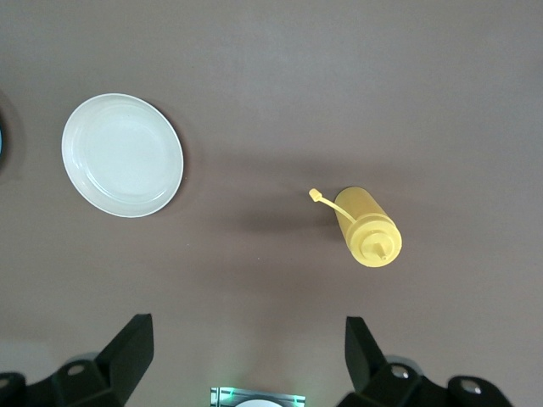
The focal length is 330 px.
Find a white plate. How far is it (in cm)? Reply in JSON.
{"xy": [121, 147], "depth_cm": 53.7}
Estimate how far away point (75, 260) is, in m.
0.610
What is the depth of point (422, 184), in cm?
53.0
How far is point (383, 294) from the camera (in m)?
0.593
